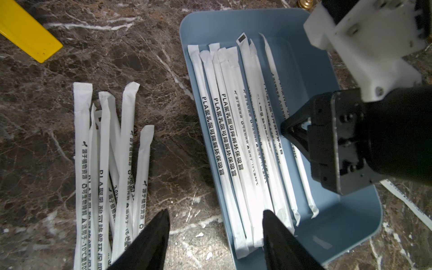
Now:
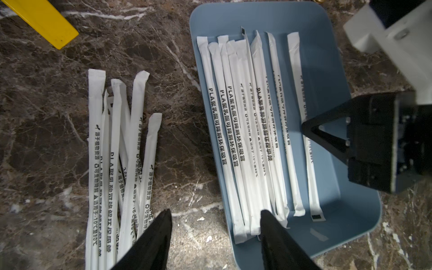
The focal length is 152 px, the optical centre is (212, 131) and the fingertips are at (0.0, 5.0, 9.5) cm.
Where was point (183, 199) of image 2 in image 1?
[180, 215]
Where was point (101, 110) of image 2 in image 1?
[89, 125]
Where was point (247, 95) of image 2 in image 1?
[241, 101]
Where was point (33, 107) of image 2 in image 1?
[12, 126]
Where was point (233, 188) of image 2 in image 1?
[232, 199]
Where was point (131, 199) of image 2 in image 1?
[123, 220]
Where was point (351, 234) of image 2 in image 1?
[355, 239]
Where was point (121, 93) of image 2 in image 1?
[109, 106]
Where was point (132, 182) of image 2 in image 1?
[124, 201]
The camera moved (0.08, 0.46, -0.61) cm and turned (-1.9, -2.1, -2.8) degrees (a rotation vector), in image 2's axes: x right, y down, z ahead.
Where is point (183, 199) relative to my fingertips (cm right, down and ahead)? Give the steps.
Match in image 1: (180, 215)
Lens distortion: small
With the camera's turn undone = (180, 215) rotated by (1.9, 2.1, 2.8) degrees = (182, 206)
Disparity in y = 206 − 199 = 7 px, too small to triangulate
Estimated depth ≈ 17.6 cm
Right of the camera ≈ -3.3 cm
Down from the camera ≈ 7.5 cm
Offset = (right, down, depth) − fingertips = (-3.3, 7.5, 17.6) − (0.0, 5.0, 9.5) = (-3.3, 2.5, 8.1) cm
Between the fingers? no
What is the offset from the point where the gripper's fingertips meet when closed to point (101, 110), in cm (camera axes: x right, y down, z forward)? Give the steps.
Match in image 1: (89, 125)
Lens distortion: small
With the camera's turn undone = (89, 125) rotated by (1.9, 2.1, 2.8) degrees = (98, 114)
Disparity in y = 114 − 110 = 4 px, too small to triangulate
Estimated depth ≈ 16.0 cm
Right of the camera ≈ -11.7 cm
Down from the camera ≈ -2.0 cm
Offset = (right, down, depth) − fingertips = (-11.7, -2.0, 16.0) − (0.0, 5.0, 9.5) = (-11.7, -7.0, 6.5) cm
Between the fingers? no
